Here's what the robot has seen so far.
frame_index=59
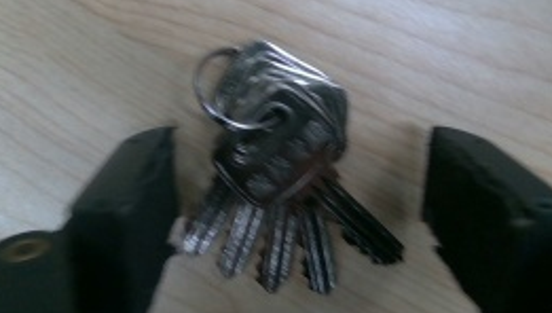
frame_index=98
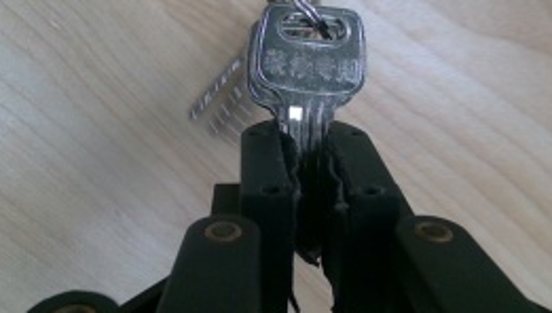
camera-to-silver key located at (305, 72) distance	10.2 cm.
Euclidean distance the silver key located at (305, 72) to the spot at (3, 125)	9.8 cm.
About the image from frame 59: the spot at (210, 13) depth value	9.8 cm.
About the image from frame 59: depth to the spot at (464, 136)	8.7 cm.
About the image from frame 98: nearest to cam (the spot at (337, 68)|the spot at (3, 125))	The spot at (337, 68).
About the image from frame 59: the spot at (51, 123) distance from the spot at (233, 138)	4.1 cm.
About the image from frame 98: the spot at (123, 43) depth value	13.5 cm.
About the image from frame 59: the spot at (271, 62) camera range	9.9 cm.
